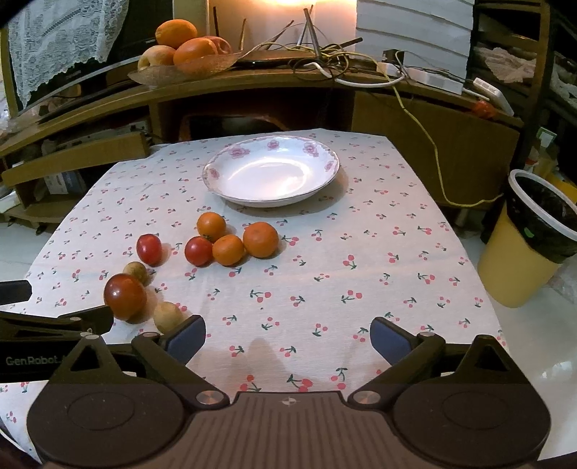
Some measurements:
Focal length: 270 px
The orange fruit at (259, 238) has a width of 3 cm.
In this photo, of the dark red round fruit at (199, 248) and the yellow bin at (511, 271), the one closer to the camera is the dark red round fruit.
